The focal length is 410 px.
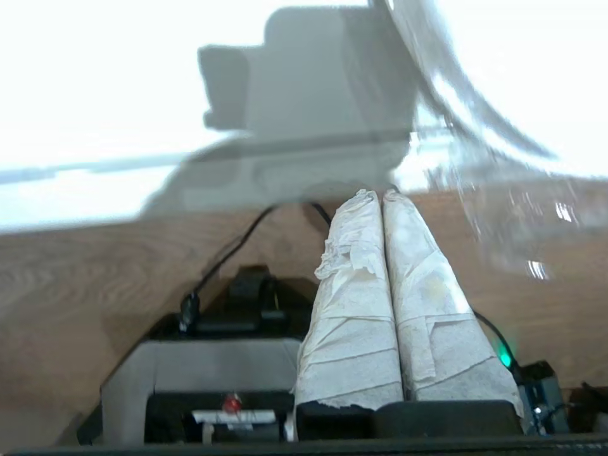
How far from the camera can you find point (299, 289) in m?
0.844

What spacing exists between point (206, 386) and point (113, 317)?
16.18 inches

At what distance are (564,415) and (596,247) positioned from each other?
15.85 inches

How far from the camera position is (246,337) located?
0.606 metres

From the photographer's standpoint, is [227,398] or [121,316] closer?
[227,398]

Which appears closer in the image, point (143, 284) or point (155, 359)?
point (155, 359)

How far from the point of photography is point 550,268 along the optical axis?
0.758 m

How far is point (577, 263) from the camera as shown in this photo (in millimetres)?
744

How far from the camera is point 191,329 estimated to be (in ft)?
2.105

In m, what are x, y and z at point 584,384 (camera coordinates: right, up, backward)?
(0.633, -0.354, -0.852)

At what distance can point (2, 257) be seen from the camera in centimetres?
91.8

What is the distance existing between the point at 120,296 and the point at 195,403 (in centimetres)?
36.4

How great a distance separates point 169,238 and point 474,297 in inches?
24.86

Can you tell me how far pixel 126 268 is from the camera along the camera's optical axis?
0.889 m

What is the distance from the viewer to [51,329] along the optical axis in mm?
974

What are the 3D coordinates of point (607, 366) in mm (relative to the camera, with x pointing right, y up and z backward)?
(667, -305, -825)

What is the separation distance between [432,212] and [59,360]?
917 mm

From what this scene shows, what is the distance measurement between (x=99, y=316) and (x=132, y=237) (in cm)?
22.1

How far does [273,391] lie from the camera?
2.081 ft

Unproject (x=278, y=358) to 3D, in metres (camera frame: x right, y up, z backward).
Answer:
(-0.035, -0.190, -0.600)
